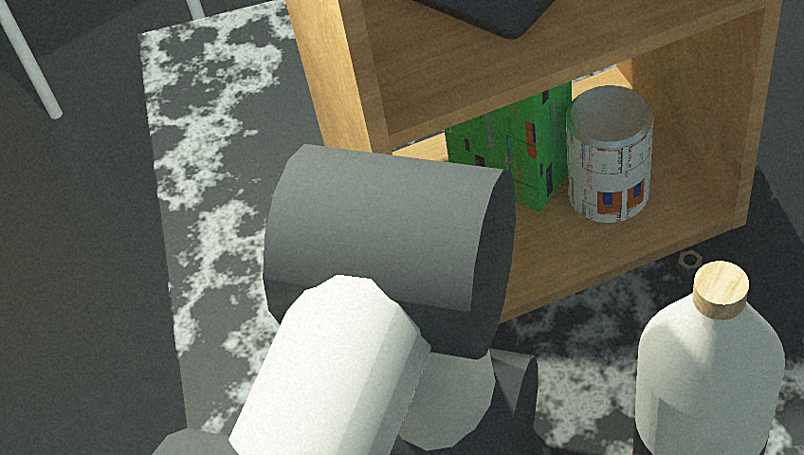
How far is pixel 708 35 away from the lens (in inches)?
37.88

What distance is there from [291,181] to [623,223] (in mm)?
507

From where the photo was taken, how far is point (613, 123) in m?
0.995

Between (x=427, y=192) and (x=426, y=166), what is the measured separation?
25 millimetres

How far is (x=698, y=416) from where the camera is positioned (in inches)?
27.56

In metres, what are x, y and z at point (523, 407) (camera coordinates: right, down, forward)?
(0.086, 0.127, 0.828)

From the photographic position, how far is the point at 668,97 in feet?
3.574

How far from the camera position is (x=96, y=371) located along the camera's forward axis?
7.029 feet

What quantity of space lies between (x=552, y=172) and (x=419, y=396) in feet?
1.298

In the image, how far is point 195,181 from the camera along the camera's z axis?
1.185m

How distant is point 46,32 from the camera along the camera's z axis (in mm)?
2749

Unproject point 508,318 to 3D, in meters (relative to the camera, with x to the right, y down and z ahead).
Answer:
(0.094, 0.080, 1.033)

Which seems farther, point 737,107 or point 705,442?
point 737,107

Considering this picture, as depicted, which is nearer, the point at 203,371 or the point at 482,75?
the point at 482,75

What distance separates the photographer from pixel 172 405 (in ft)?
6.813

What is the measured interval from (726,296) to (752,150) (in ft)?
1.182

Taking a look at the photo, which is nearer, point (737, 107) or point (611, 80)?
point (737, 107)
